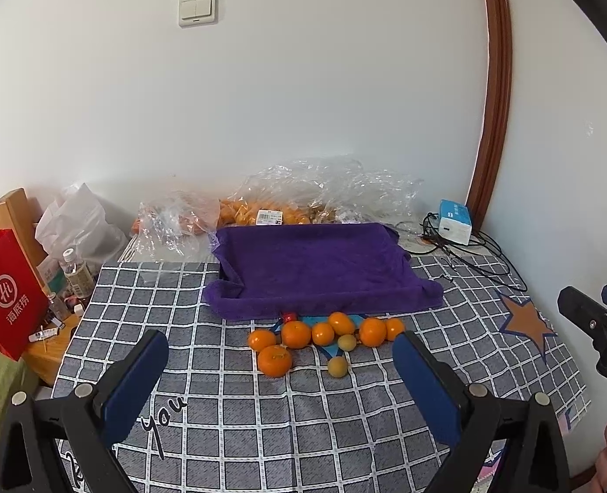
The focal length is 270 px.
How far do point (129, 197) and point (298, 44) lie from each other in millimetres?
582

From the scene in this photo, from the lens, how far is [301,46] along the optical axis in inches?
19.28

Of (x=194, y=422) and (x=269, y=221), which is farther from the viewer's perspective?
(x=269, y=221)

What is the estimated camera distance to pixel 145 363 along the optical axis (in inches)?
3.08

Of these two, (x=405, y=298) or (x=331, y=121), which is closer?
(x=405, y=298)

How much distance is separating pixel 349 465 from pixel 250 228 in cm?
44.0

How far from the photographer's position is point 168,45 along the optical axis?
17.07 inches

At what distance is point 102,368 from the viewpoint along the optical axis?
0.261 m

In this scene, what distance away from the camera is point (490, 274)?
0.516 m

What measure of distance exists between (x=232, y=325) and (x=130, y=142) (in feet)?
1.758

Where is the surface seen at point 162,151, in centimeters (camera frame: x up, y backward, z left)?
(23.9, -57.4, 34.3)

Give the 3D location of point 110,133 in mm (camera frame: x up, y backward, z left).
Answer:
(301, -518, 489)

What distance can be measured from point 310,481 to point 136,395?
0.239 metres

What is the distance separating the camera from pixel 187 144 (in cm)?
57.7

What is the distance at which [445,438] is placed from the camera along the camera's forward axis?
59mm

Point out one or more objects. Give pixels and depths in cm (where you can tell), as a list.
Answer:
- blue-white box (454, 221): 59.5 cm
- purple towel (316, 267): 48.9 cm
- checked tablecloth (241, 411): 25.6 cm
- red paper bag (0, 293)

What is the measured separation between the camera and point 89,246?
498 millimetres

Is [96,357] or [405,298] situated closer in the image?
[96,357]
